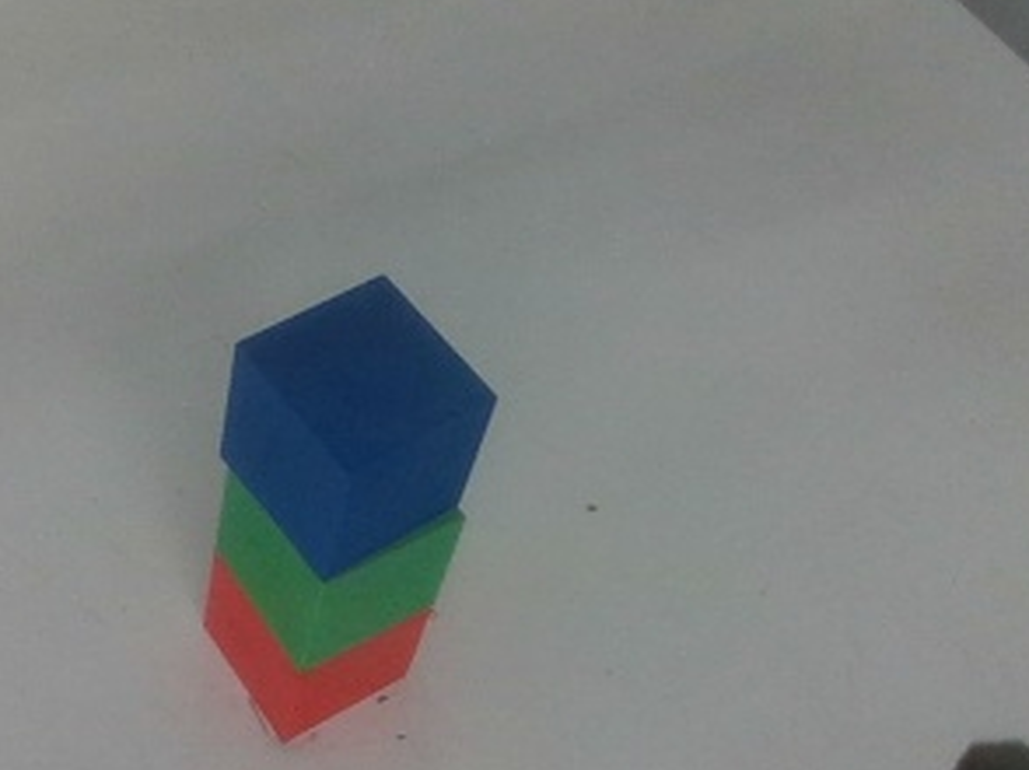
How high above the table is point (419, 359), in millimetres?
153
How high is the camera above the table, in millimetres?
462
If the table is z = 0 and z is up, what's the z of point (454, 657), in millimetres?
0
